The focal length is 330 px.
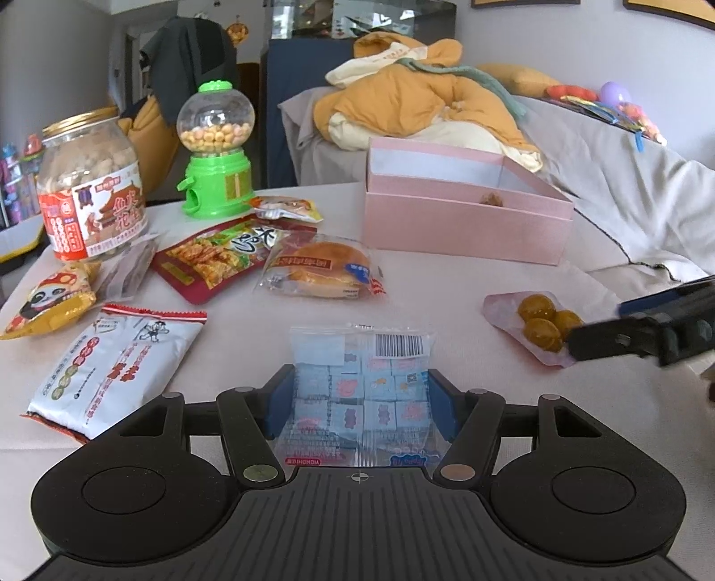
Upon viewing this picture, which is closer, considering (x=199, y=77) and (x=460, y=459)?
(x=460, y=459)

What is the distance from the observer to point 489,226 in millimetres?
271

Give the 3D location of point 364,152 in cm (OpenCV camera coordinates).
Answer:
(1.8, -44.4, 97.4)

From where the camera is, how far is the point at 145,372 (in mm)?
137

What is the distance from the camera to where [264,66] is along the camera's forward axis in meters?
1.237

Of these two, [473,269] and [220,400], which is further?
[473,269]

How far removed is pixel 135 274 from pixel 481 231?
284 mm

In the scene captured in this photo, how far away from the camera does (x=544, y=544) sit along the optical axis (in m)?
0.037

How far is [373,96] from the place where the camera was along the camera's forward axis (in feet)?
2.925

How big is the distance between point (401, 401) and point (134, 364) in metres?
0.131

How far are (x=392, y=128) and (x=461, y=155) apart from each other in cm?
56.2

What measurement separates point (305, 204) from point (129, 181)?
0.582ft

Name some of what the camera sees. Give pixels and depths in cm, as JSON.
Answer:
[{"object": "bun packet", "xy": [322, 271], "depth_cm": 21.7}, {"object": "table", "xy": [425, 286], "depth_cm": 24.4}, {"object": "green gumball machine", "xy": [215, 152], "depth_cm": 30.5}, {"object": "big jar", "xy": [92, 188], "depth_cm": 21.3}, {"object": "pink box", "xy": [465, 215], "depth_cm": 26.7}, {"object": "red snack bag", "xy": [219, 257], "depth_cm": 23.5}]

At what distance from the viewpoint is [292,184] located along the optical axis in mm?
1529

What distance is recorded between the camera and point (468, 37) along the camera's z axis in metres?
1.280

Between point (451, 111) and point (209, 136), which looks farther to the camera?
point (451, 111)

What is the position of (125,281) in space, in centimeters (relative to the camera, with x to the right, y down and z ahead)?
(-17.1, -1.0, 20.3)

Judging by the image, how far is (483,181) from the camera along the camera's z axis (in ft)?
1.407
